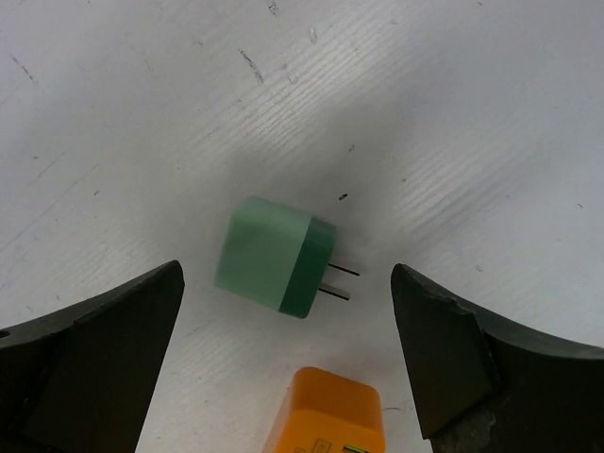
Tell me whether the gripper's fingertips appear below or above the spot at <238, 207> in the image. below
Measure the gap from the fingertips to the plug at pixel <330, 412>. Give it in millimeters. approx. 74 millimeters
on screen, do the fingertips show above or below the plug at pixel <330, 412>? above
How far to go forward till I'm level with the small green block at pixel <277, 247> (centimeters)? approx. 0.9 centimeters
